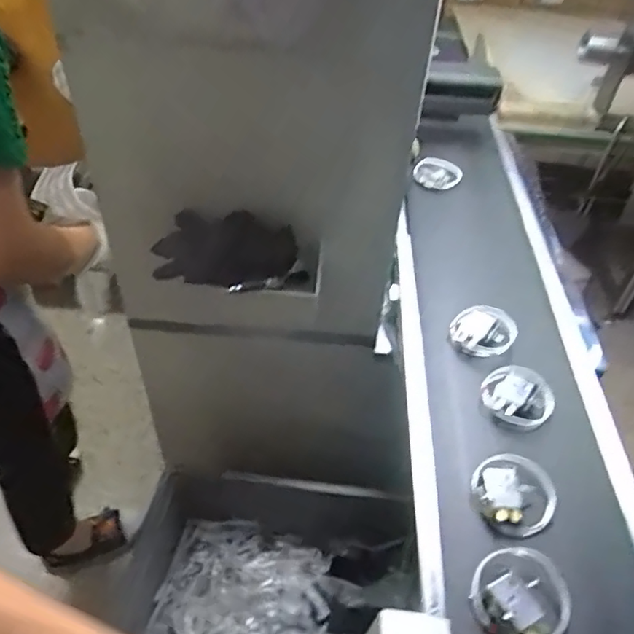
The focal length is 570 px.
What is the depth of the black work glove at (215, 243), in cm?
66.0
